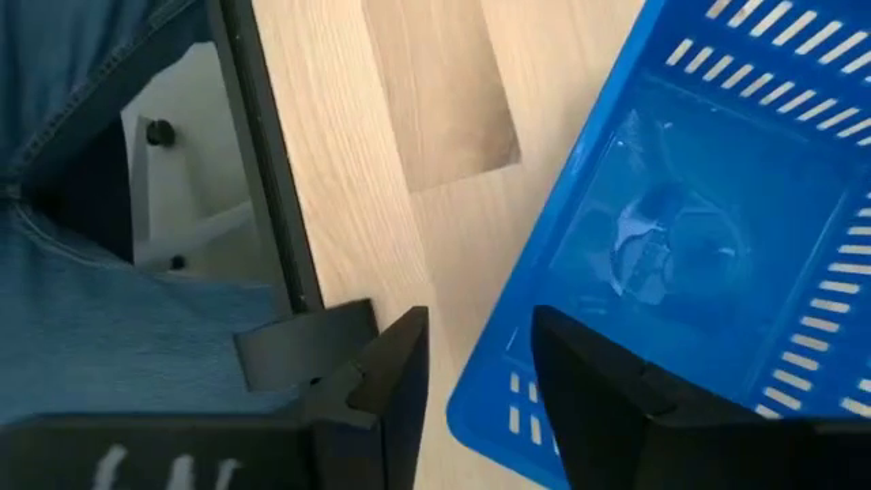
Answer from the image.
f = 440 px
[request] From the jaws, how far left or right is the blue basket at (697, 249), in centimetres?
[reply] Right 8.8 centimetres
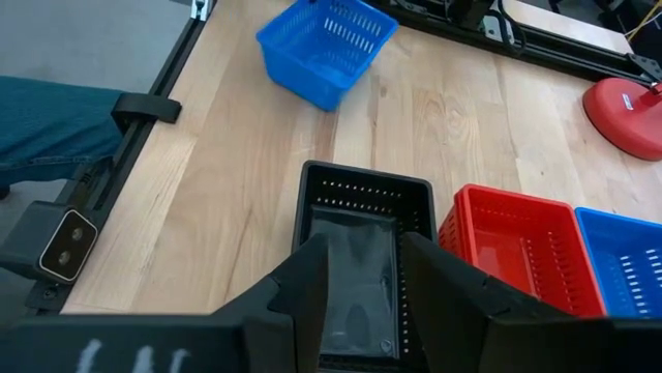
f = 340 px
[request] From the jaws, how far left or right is the blue basket at (323, 40), in centimetres?
[reply] Left 2.5 centimetres
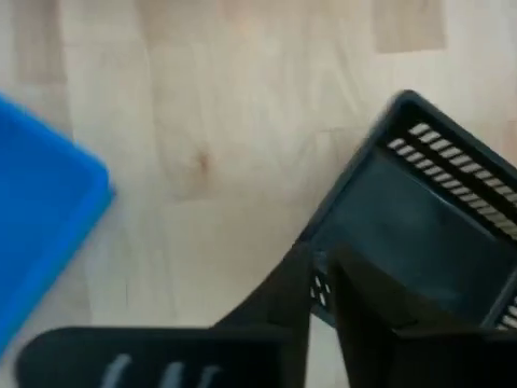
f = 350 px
[request] From the jaws, how far left or right is the blue basket at (26, 193), in centimetres?
[reply] Left 15.5 centimetres
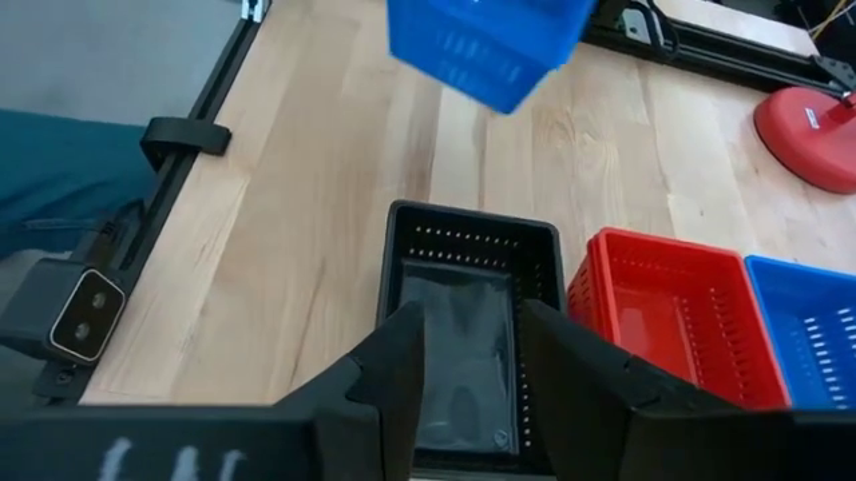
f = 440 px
[request] From the jaws, how far left or right is the blue basket at (486, 44), in centimetres?
[reply] Right 2.0 centimetres
